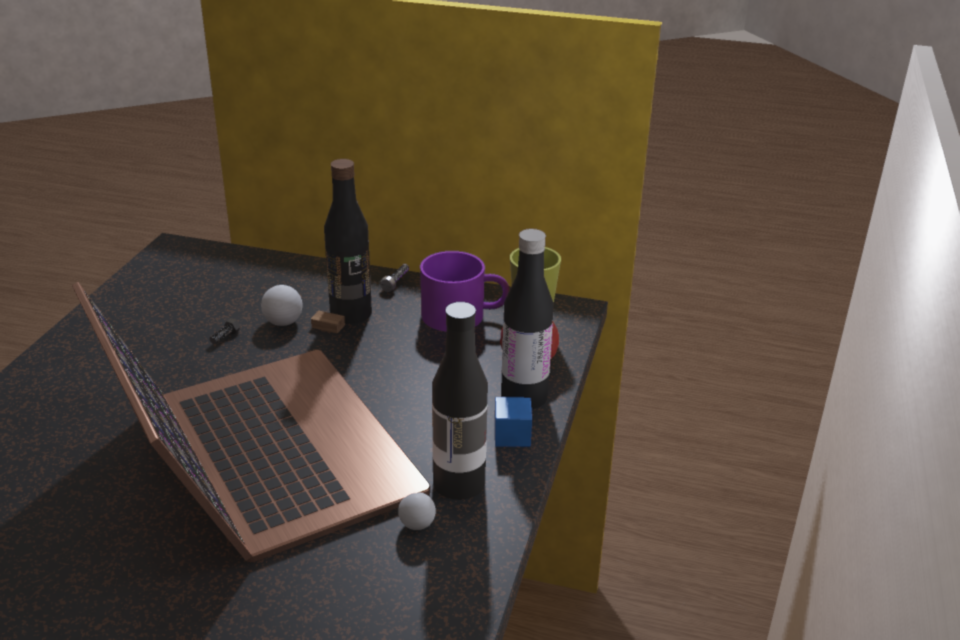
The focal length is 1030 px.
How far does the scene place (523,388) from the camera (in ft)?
4.182

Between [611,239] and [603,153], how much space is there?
6.04 inches

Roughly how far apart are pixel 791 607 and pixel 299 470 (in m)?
0.803

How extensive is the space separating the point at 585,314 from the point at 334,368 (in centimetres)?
37.8

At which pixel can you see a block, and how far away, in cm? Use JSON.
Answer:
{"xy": [513, 422], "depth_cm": 121.0}

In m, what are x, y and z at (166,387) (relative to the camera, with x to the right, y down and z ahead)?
(-0.401, 0.086, 1.318)

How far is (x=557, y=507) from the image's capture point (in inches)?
81.29

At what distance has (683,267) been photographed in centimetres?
334.7

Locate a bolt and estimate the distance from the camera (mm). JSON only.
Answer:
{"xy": [226, 330], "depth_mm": 1410}

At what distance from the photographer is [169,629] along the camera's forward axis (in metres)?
0.990

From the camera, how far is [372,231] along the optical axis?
72.51 inches

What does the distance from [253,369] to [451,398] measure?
36.9 cm

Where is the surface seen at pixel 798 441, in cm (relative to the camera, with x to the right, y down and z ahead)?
(80.4, 30.7, 260.0)

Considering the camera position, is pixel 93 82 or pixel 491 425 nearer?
pixel 491 425

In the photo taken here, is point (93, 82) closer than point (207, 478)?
No

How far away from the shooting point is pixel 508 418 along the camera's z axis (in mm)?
1208

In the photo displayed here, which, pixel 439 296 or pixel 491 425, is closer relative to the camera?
pixel 491 425

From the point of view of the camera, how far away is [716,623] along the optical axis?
82.63 inches

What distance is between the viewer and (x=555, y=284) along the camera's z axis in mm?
1395
